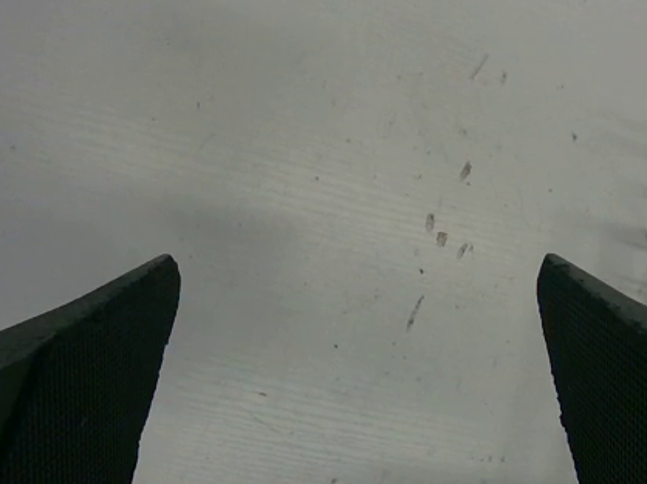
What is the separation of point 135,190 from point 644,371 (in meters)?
0.230

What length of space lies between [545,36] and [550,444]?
22.8 centimetres

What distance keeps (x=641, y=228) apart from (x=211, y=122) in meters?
0.250

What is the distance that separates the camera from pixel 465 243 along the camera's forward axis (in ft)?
1.026

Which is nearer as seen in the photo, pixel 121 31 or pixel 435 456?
pixel 121 31

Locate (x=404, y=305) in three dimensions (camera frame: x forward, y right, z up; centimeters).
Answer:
(30.8, 4.2, -3.2)

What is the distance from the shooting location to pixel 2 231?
26.2 centimetres

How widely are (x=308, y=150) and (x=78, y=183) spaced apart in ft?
0.333

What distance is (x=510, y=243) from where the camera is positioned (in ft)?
1.046

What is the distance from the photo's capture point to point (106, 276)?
0.896 feet

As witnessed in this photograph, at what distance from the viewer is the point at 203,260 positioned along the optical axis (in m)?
0.282

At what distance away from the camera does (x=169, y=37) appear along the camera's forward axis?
0.885ft

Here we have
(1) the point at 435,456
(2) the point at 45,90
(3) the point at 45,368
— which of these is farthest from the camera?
(1) the point at 435,456

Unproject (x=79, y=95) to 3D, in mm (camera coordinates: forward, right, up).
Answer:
(264, -103, 63)

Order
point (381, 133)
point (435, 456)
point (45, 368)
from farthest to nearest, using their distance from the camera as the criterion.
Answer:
point (435, 456) → point (381, 133) → point (45, 368)

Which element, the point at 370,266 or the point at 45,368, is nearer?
the point at 45,368

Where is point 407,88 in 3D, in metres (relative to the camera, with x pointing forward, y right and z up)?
(0.298, 0.043, 0.077)

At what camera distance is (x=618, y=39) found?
32.4 centimetres

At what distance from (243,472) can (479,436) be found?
0.124m

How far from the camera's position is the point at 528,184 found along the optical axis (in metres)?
0.318

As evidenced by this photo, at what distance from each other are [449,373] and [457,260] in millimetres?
59

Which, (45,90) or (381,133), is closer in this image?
(45,90)

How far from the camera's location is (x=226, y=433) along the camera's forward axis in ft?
0.958
